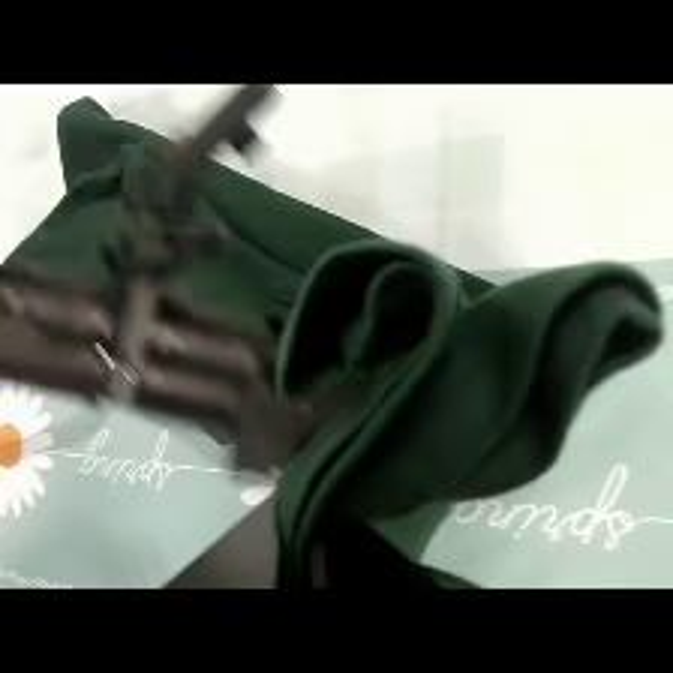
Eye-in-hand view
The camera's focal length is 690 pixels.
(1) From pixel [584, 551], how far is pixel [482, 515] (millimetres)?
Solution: approx. 57 mm
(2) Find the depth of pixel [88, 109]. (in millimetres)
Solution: approx. 541 mm
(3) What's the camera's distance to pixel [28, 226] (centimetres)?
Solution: approx. 61.3 cm
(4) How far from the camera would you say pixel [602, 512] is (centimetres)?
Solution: approx. 36.8 cm
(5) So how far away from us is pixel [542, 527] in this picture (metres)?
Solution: approx. 0.385 m
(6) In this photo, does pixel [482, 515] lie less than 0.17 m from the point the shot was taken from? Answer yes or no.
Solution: no
